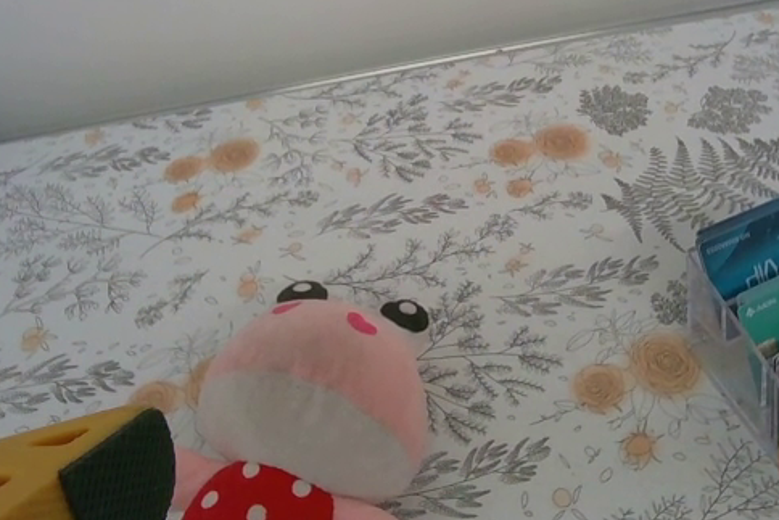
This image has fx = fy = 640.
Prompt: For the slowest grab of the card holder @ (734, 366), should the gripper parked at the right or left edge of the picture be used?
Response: left

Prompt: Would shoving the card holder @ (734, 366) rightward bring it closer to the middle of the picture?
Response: no

